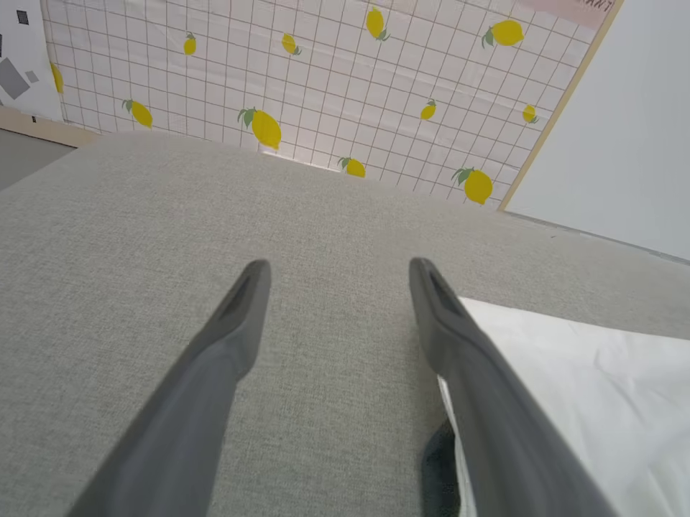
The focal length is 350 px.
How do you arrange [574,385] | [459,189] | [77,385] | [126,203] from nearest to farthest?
[77,385]
[574,385]
[126,203]
[459,189]

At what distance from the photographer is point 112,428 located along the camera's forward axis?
16.2cm

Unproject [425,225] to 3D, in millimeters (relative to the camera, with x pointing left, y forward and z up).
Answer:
(-82, 373, 35)

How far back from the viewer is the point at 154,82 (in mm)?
813

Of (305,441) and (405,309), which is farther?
(405,309)

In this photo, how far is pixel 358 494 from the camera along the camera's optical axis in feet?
0.572

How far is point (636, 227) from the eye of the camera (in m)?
1.179

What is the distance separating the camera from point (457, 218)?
40.7cm

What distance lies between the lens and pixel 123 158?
0.353 m

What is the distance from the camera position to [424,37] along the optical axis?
0.738 metres

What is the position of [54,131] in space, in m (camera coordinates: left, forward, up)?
(0.788, 0.892, 0.346)

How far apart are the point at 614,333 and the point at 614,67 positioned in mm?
948

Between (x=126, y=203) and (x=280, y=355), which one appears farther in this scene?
(x=126, y=203)

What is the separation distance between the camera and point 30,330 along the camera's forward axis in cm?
18.7

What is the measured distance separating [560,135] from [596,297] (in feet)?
2.777

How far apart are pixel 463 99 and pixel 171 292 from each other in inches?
31.22

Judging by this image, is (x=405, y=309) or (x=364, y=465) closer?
(x=364, y=465)

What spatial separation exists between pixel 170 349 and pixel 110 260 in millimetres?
91

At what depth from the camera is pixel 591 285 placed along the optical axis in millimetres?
364

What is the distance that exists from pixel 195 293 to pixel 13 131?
1.125m

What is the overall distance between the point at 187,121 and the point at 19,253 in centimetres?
75.2

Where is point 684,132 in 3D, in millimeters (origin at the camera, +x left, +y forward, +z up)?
(-949, 991, 352)

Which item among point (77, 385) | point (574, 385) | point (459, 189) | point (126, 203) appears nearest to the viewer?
point (77, 385)
